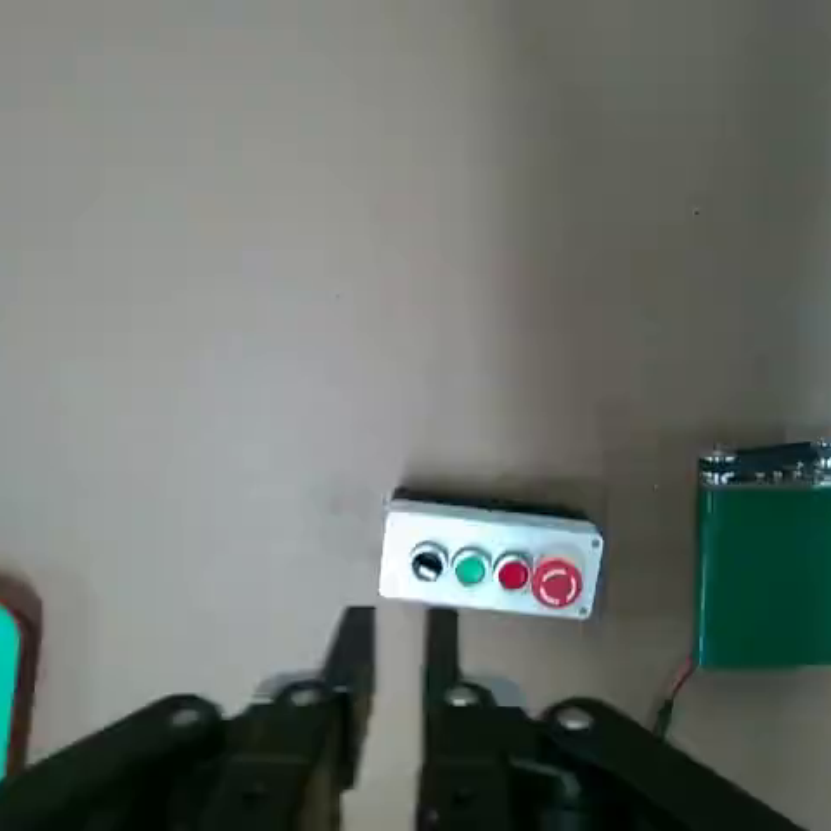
Operator: After a left-right mirror of this image, would the round red button @ (558,580) sit in the left or right half?
Robot: Left.
Operator: Which side edge, right or left, could the round red button @ (558,580) reach with the shorter sideways trip?
Robot: Right.
Operator: In the sentence 'the round red button @ (558,580) is ___ than the control box @ (449,554)', which word makes the sentence true, bigger or smaller?
Robot: Smaller.
